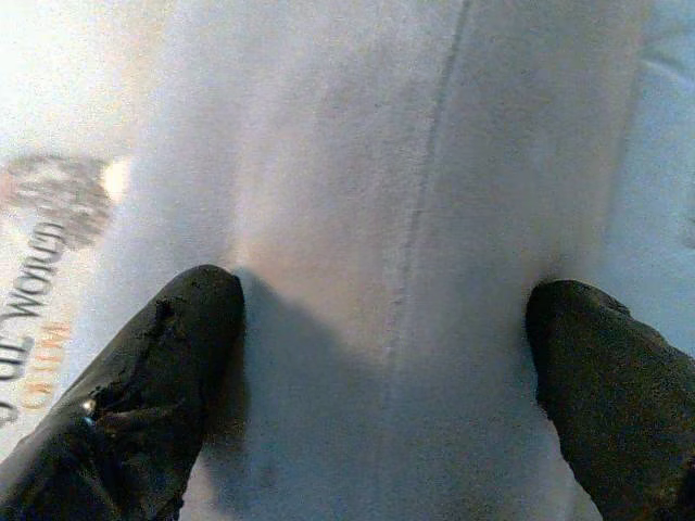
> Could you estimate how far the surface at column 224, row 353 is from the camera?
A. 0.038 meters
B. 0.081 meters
B
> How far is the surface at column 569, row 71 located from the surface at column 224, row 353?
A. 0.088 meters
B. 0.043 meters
A
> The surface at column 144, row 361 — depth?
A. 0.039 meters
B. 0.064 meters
B
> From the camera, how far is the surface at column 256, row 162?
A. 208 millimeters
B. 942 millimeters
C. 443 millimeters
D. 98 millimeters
D
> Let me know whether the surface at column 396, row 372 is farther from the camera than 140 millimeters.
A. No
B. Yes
A
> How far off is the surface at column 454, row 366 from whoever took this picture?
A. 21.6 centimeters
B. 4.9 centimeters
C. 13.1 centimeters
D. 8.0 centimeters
D
